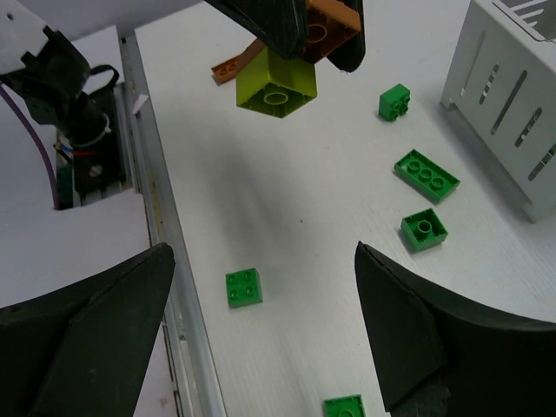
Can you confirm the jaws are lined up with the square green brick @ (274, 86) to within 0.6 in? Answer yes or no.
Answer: no
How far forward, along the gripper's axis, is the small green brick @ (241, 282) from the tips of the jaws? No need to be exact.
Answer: About 8 cm along the axis.
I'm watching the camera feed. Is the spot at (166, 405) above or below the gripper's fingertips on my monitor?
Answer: In the shot, the spot at (166, 405) is below the gripper's fingertips.
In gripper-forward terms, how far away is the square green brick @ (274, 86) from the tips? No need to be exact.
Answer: Looks like 8 cm.
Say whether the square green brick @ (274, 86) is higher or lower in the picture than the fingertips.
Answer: In the picture, the square green brick @ (274, 86) appears higher than the fingertips.
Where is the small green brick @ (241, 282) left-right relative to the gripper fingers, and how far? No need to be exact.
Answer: Maybe 3 cm left.
